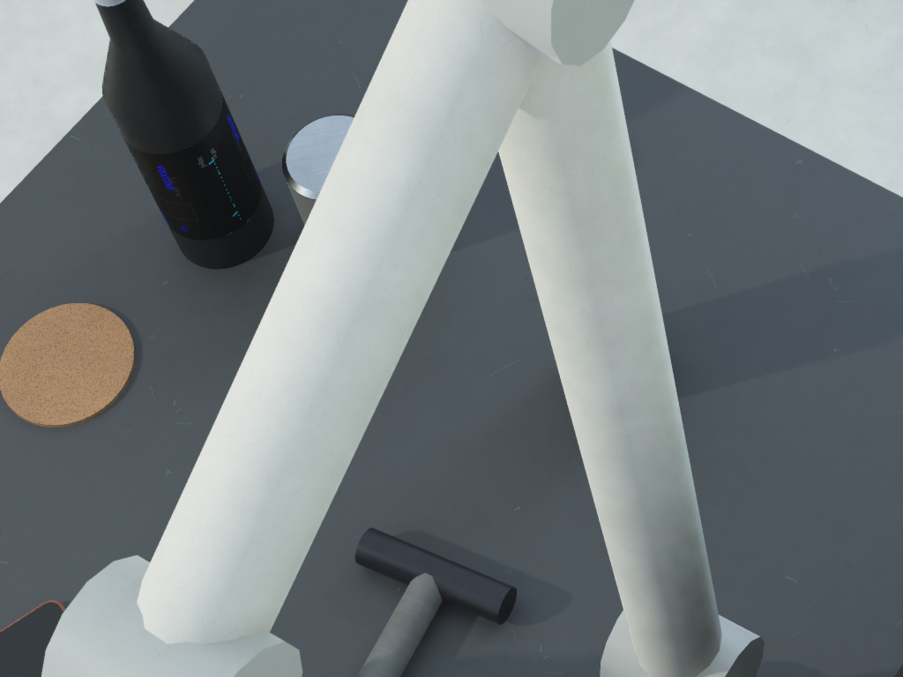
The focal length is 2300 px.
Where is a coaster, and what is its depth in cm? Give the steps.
Location: (67, 365)
Opposite edges: (8, 404), (125, 326)
Span in pixels = sqrt((125 - 8)**2 + (404 - 326)**2) = 141 px
True span ~ 10.3 cm
Distance from the camera = focal length * true span / span in pixels = 2300 * 10.3 / 141 = 168.0 cm
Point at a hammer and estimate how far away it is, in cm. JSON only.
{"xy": [423, 597], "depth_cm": 152.0}
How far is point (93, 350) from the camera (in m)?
1.69
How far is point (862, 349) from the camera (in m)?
1.58
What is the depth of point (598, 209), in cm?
90.7
